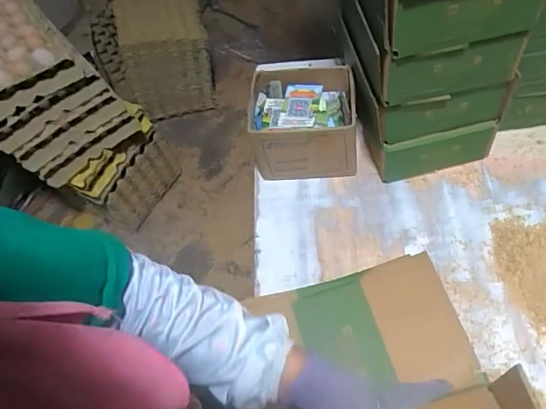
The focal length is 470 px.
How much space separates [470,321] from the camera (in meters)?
0.623

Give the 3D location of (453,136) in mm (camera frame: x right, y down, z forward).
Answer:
(283, -108, 704)

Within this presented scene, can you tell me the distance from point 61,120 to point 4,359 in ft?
3.674

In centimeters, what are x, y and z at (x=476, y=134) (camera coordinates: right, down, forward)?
(32.4, -11.3, 71.0)

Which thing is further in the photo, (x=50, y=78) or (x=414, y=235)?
(x=50, y=78)

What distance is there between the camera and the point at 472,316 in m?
0.627

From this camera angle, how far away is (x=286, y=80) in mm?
789

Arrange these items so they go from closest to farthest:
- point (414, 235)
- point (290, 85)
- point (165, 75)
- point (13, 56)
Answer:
point (414, 235), point (290, 85), point (13, 56), point (165, 75)

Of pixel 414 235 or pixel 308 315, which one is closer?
pixel 308 315

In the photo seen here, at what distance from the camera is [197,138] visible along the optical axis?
6.203 ft

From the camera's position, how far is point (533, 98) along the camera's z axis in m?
0.730

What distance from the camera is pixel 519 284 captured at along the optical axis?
0.634 meters

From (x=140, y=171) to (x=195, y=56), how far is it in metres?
0.459

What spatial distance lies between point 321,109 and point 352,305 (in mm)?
324

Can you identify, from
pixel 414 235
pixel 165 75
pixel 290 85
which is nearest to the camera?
pixel 414 235

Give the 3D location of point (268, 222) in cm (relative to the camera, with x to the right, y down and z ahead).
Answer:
(-0.3, 2.9, 76.2)

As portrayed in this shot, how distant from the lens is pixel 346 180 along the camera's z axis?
2.575ft

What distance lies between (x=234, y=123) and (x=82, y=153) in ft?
2.268

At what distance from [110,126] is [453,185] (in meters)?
0.964

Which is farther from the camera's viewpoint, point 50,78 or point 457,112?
point 50,78

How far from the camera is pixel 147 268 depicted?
16.27 inches

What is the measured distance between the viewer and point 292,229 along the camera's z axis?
29.81 inches

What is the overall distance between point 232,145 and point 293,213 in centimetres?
115.9
